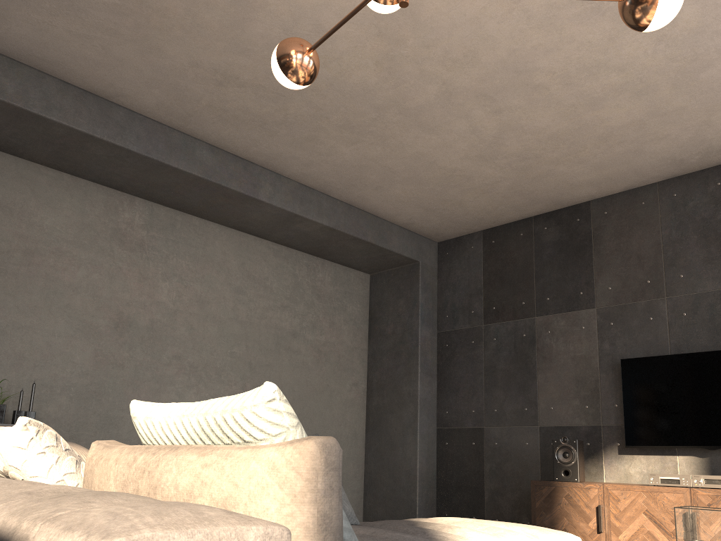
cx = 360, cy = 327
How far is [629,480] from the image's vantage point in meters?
5.02

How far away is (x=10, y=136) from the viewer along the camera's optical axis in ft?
14.0

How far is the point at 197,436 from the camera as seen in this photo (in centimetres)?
115

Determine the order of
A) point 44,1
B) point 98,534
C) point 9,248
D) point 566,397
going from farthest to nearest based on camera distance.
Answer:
point 566,397, point 9,248, point 44,1, point 98,534

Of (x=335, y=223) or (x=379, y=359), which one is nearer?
(x=335, y=223)

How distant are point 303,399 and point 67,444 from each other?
4.66 meters

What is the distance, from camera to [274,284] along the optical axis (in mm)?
6115

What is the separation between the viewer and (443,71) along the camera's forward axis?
3.89 metres

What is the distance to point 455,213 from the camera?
19.9ft

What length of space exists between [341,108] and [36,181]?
233cm

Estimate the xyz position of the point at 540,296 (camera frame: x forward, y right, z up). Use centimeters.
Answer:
(588, 170, 29)

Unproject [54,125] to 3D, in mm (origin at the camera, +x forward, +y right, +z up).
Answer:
(4091, -2013, 1332)

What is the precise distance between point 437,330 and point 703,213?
8.95ft

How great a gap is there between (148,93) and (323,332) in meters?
3.00

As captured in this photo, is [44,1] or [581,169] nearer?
[44,1]

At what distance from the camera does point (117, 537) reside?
662 millimetres

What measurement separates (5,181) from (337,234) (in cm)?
275

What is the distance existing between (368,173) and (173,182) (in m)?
1.60

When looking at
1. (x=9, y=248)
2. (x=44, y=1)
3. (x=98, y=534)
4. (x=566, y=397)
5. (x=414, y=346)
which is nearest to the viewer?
(x=98, y=534)

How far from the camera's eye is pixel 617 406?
519cm

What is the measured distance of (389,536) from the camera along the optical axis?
7.98ft

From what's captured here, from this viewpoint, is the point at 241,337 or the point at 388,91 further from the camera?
the point at 241,337

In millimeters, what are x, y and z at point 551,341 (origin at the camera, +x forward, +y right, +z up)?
(5715, 1757, -133)
